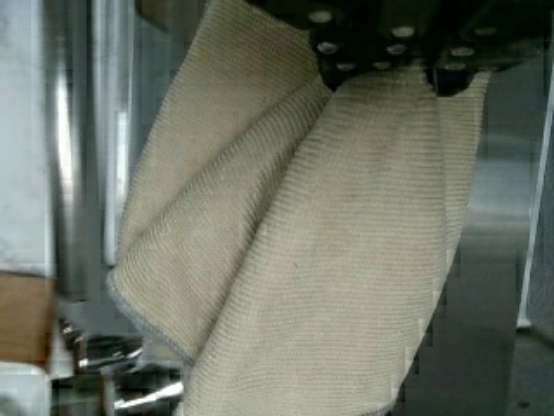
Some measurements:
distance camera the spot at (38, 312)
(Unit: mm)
Close to 338 mm.
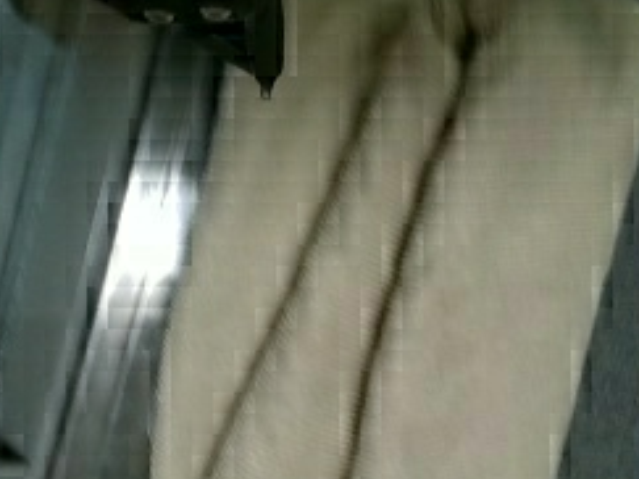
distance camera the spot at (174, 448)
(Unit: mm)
Close to 230 mm.
